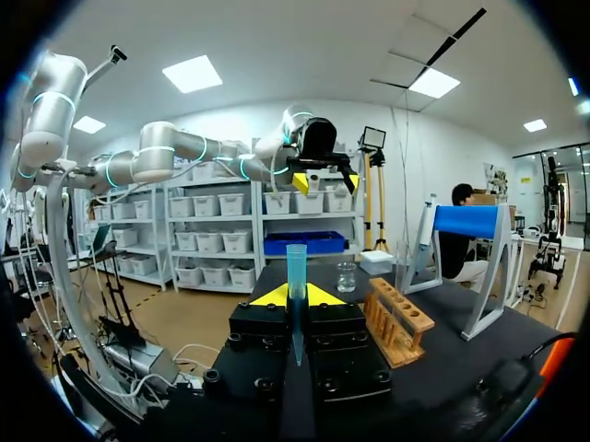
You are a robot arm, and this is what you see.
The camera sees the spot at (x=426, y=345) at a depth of 0.25 meters.
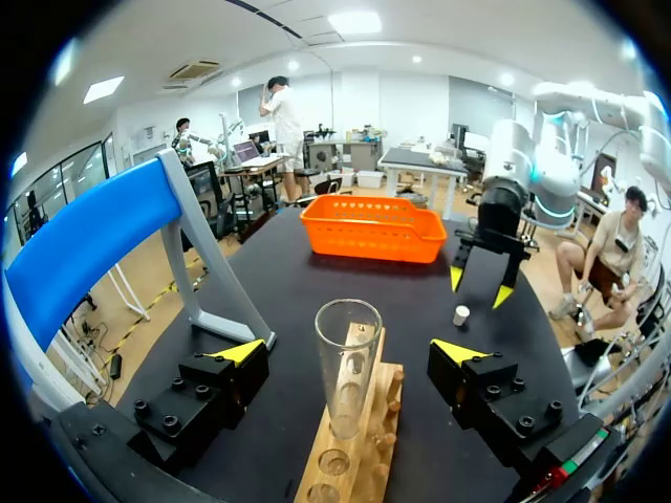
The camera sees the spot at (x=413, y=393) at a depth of 0.23 meters.
